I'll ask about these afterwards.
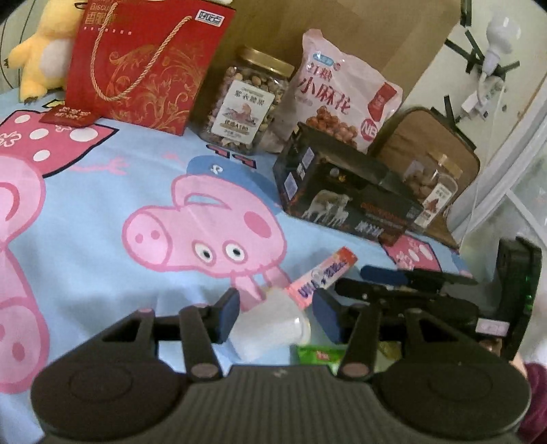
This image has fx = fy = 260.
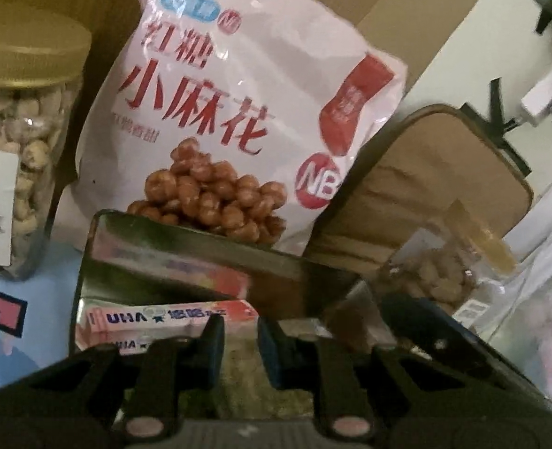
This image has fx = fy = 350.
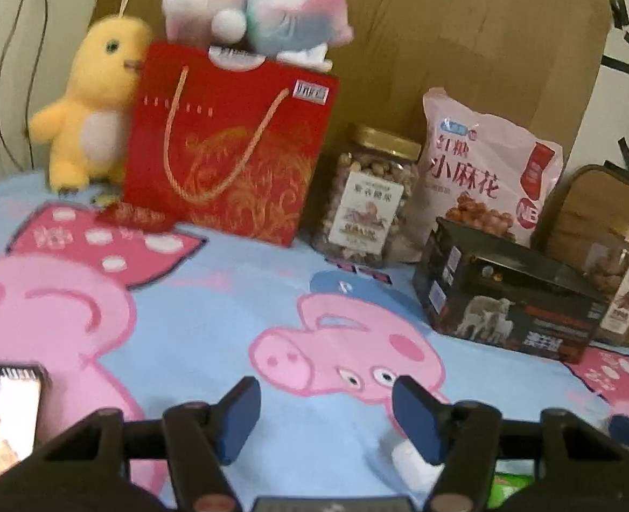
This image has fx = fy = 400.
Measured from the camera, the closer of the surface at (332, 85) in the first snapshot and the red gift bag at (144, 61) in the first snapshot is the red gift bag at (144, 61) in the first snapshot.
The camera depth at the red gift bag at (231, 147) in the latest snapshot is 40 cm.
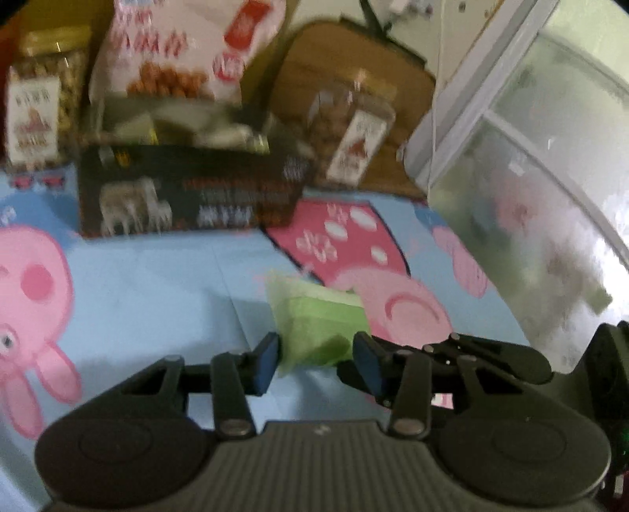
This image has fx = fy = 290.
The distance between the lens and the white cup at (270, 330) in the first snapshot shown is 15 cm.
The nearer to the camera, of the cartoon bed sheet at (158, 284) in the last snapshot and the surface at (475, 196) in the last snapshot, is the cartoon bed sheet at (158, 284) in the last snapshot.
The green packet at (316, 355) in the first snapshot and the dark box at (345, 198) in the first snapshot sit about 19 cm from each other.
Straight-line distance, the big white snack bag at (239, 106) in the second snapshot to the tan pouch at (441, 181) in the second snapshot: 27 cm.
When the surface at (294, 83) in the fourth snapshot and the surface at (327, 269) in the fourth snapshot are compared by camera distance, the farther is the surface at (294, 83) in the fourth snapshot.
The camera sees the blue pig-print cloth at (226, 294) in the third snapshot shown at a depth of 32 cm.
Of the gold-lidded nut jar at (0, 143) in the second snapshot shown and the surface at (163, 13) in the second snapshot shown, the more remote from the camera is the surface at (163, 13) in the second snapshot shown.
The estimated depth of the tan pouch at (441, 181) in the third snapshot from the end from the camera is 37 cm.
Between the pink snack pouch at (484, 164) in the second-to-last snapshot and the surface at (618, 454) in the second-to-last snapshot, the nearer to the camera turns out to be the surface at (618, 454) in the second-to-last snapshot.
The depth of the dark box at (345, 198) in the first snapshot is 30 cm.
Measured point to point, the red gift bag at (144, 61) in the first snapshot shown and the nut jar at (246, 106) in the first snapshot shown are 16 cm apart.
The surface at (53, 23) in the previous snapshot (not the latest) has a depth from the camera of 45 cm.
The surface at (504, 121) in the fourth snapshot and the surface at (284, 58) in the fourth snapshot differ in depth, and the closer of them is the surface at (284, 58) in the fourth snapshot.
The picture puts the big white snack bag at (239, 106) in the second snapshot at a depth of 20 cm.
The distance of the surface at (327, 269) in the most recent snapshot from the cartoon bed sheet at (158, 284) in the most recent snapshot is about 15 cm.
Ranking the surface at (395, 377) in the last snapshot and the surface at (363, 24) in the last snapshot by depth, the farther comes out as the surface at (363, 24) in the last snapshot.
